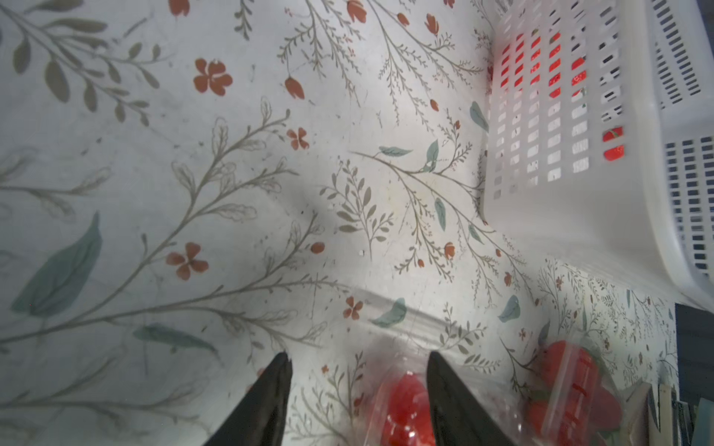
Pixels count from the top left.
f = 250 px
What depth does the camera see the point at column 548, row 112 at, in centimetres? I'd say 15.9 cm.
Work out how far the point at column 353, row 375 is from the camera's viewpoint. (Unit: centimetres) About 13.7 cm.
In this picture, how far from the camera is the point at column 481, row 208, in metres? It's about 0.210 m away.
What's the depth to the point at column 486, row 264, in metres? It's about 0.206 m away.
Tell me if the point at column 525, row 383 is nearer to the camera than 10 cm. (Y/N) N
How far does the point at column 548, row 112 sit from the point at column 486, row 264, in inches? Around 4.3 in.
